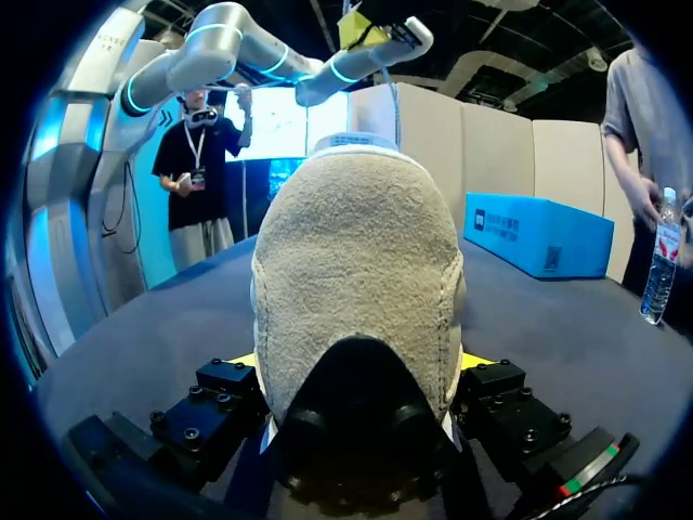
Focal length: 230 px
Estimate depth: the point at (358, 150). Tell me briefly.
About 7.7 cm from the camera.
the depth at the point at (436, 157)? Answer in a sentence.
The point at (436, 157) sits about 167.4 cm away.
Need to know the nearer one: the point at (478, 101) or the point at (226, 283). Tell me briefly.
Closer: the point at (226, 283)
